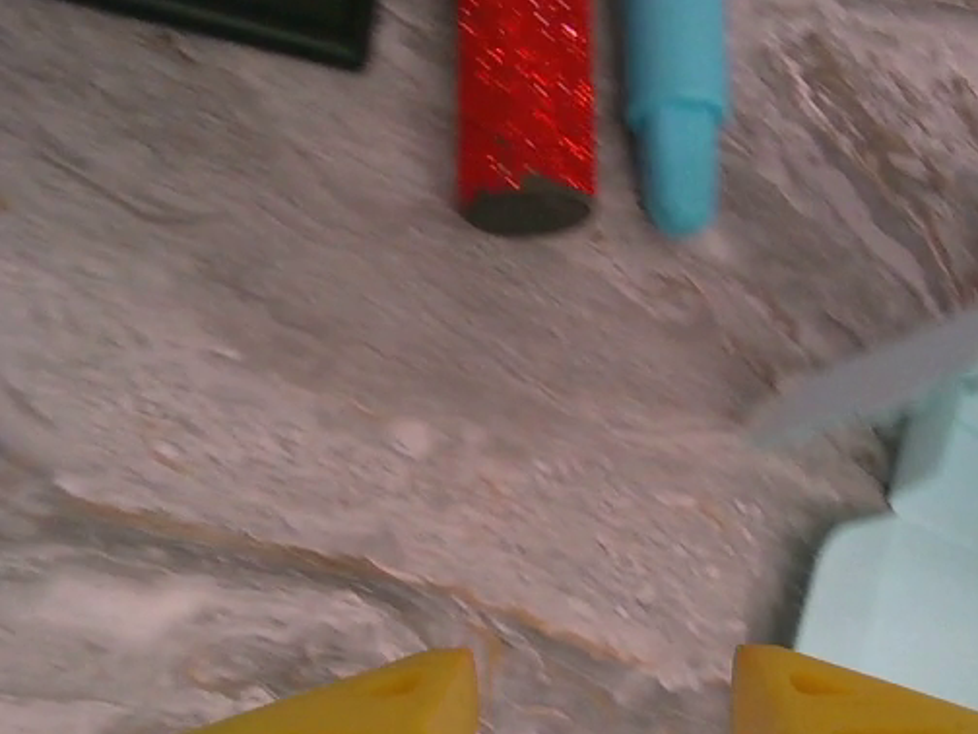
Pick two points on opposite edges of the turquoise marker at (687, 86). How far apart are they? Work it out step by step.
True size ≈ 3.1 cm
Opposite edges: (625, 89), (726, 85)
Size in pixels = √((726 - 625)² + (89 - 85)²) = 101 px
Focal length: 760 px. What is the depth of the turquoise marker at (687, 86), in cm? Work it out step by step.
Depth = focal length · true size / size in pixels = 760 · 3.1 / 101 = 23.3 cm
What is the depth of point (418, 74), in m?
0.231
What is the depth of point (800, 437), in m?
0.251
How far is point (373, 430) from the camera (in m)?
0.211
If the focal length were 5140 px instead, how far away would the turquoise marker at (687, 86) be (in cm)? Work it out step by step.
Depth = focal length · true size / size in pixels = 5140 · 3.1 / 101 = 157.8 cm
